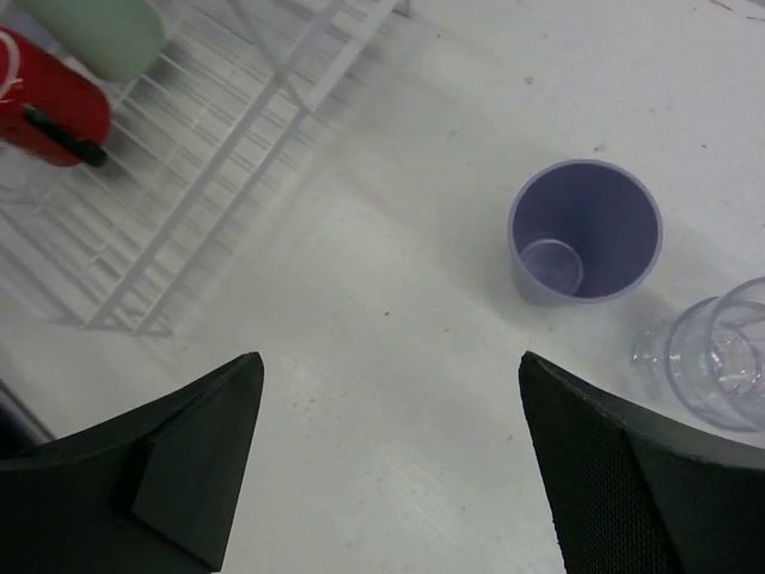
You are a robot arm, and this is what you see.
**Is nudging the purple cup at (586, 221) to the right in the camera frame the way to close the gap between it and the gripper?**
no

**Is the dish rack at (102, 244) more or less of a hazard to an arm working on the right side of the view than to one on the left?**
less

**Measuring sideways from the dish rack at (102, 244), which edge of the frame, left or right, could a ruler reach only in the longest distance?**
right

